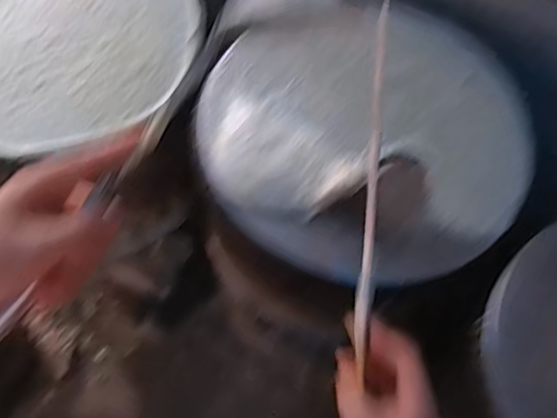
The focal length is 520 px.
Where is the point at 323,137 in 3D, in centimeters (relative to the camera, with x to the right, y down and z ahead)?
(4.8, -7.9, 57.7)

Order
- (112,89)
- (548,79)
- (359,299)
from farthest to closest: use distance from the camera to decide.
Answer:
(548,79) > (112,89) > (359,299)

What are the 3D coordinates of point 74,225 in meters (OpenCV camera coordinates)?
(-0.121, 0.010, 0.302)

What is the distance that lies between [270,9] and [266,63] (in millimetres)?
354

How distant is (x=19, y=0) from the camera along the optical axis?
2.143 feet

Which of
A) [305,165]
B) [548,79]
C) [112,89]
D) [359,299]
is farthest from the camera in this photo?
[548,79]

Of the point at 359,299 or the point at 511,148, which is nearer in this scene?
the point at 359,299

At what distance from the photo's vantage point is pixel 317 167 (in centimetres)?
55.8

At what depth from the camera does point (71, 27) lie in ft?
2.11

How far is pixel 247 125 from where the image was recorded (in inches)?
22.89

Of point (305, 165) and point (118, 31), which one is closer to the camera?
point (305, 165)

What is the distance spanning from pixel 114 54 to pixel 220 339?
87.6 centimetres

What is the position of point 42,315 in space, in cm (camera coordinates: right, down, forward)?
(-61.8, 27.8, 132.5)

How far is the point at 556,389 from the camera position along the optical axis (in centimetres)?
52.9

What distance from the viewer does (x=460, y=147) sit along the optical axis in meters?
0.61

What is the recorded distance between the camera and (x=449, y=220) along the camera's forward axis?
569mm

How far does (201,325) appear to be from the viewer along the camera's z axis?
134.9 cm

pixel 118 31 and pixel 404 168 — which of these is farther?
pixel 118 31

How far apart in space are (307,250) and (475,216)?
0.19 m

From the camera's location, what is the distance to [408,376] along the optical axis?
402mm

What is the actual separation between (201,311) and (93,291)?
36.6 cm

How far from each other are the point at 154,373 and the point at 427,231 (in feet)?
3.23

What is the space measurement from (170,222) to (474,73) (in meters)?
0.56
